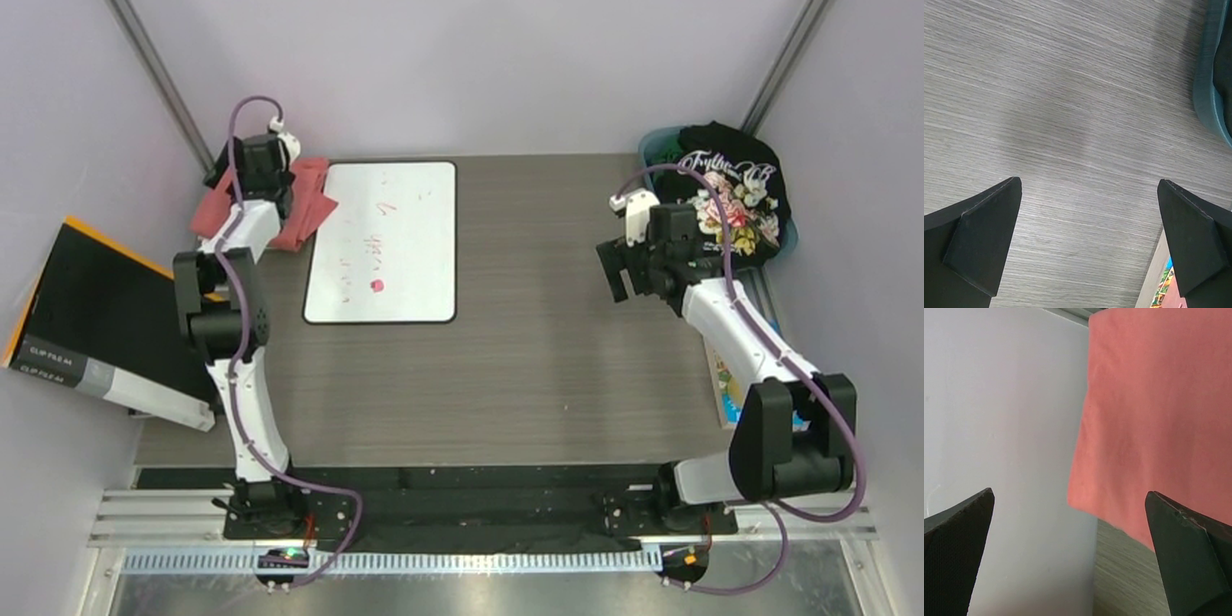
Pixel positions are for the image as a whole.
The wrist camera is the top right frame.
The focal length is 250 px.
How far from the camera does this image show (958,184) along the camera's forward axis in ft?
0.816

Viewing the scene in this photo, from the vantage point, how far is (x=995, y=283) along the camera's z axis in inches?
4.52

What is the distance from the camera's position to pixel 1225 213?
0.090 m

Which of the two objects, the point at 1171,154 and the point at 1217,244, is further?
the point at 1171,154

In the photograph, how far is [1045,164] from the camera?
26.1 centimetres

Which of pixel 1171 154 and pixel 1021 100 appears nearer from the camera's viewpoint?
pixel 1021 100

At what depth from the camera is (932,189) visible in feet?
0.805

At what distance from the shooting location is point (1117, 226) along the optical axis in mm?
285

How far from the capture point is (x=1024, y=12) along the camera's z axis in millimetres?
238

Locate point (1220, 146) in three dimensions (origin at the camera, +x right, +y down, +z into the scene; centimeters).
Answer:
(17.4, -0.9, 29.6)

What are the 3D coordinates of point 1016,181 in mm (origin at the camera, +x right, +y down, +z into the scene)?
(-34, 15, 144)

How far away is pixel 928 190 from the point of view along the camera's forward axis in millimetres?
245

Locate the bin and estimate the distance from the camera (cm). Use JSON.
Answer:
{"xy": [1210, 83], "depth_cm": 20.1}

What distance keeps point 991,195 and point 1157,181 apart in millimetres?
219

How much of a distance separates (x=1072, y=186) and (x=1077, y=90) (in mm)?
101

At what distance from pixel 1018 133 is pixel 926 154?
0.085 m

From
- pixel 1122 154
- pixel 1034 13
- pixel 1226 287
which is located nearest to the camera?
pixel 1226 287

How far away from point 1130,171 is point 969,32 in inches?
8.23
